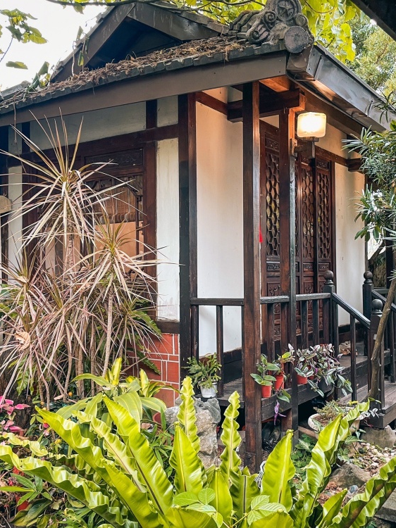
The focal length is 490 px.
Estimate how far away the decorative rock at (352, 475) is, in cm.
384.8
